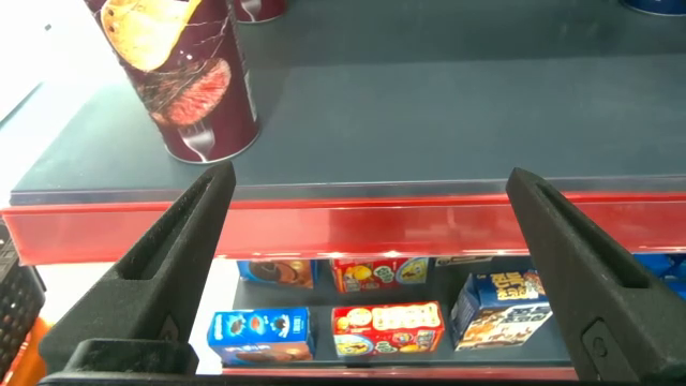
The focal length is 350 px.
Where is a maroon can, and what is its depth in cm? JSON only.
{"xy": [169, 35], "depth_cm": 17.1}
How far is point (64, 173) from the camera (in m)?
0.229
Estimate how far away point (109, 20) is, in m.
0.167
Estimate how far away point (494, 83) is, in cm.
27.1
